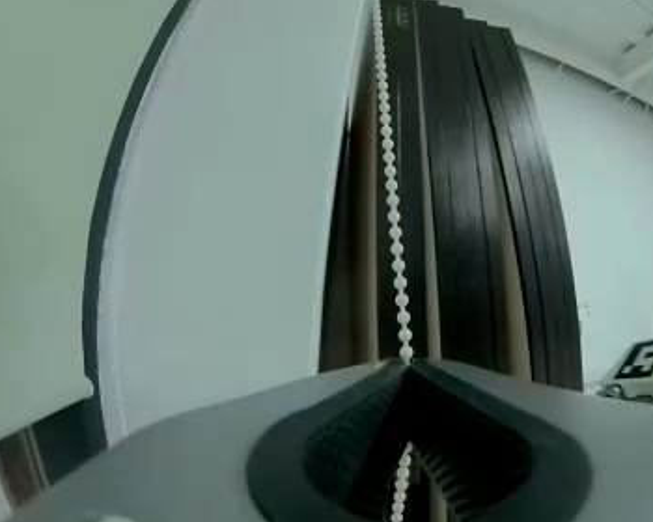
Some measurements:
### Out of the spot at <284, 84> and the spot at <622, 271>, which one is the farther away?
spot at <622, 271>

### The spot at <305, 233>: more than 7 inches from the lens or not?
yep

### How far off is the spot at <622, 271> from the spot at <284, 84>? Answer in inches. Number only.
85.0

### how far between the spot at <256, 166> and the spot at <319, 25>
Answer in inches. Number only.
8.0

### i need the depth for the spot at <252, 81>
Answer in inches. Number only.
11.3

